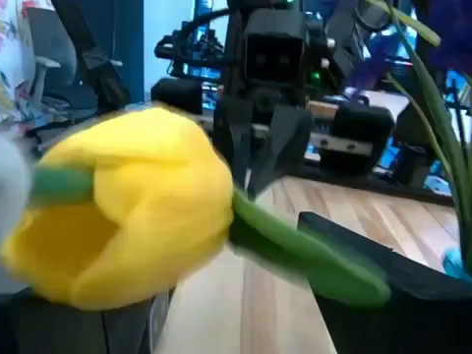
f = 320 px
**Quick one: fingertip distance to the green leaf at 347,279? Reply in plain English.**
The green leaf at 347,279 is 1.8 inches away.

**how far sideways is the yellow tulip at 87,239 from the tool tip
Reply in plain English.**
Probably 1.3 inches left.

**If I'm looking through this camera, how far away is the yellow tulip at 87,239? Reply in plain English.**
About 2.3 inches from the camera.

